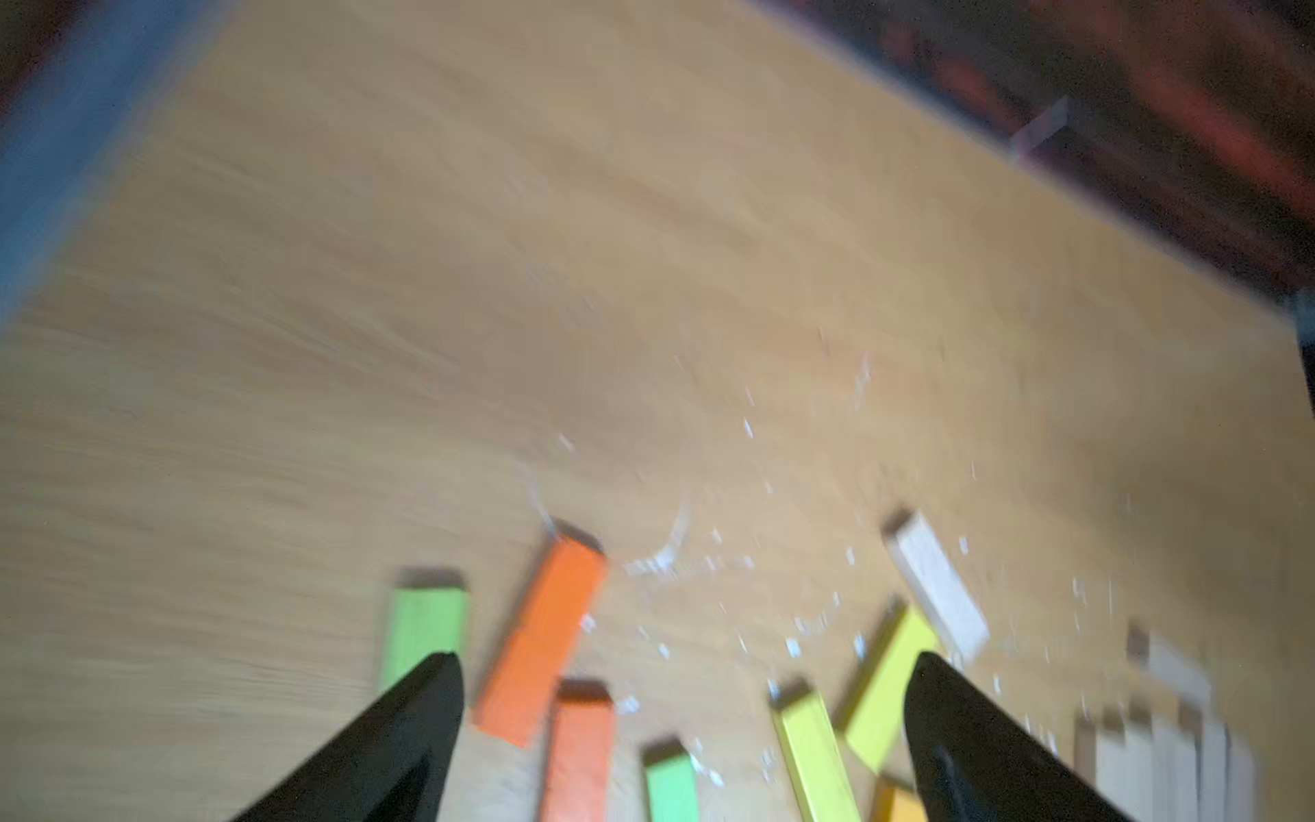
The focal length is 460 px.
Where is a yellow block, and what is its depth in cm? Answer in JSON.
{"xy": [810, 749], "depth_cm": 26.3}
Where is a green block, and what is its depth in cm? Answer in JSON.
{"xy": [427, 629], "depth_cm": 21.9}
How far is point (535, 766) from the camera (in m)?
0.23
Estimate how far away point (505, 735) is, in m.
0.22
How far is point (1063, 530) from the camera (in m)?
0.38
